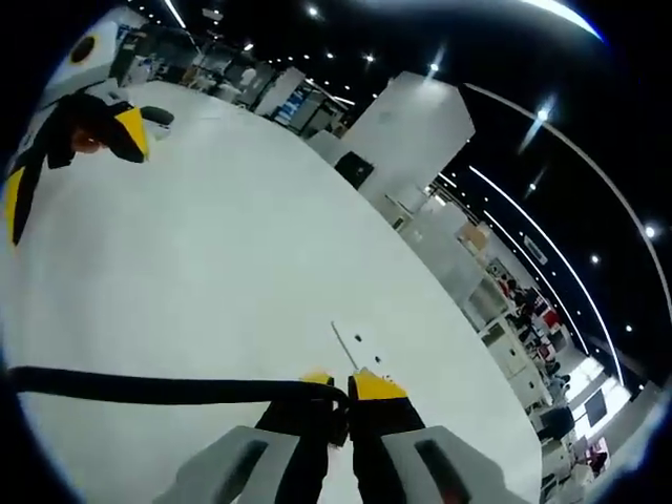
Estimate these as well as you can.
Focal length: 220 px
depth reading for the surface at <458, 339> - 471 millimeters
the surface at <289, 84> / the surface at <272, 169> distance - 7416 millimeters
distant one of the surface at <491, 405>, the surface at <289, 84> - the surface at <289, 84>
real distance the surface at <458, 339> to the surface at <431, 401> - 289 millimeters
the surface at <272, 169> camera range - 511 millimeters
